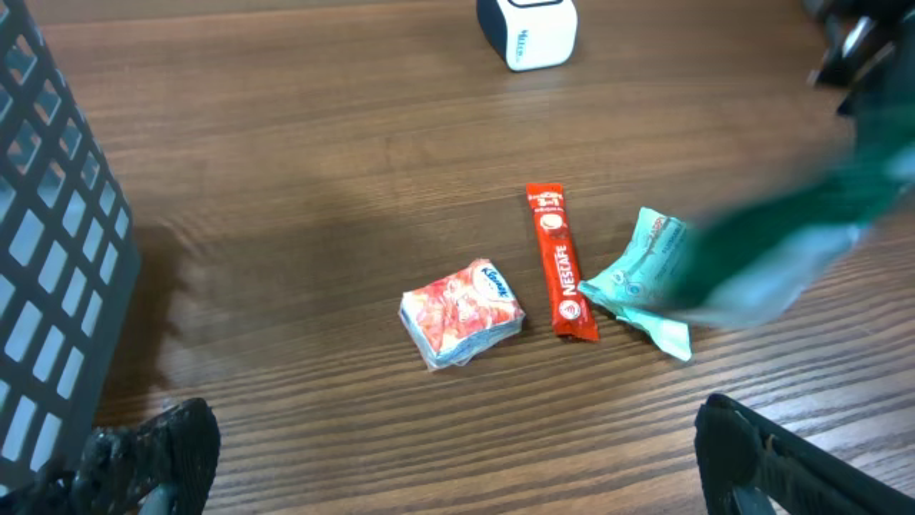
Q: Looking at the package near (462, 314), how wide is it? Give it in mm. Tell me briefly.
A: Close to 72 millimetres.
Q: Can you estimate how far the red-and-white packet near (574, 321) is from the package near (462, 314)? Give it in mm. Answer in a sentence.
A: They're about 80 millimetres apart.
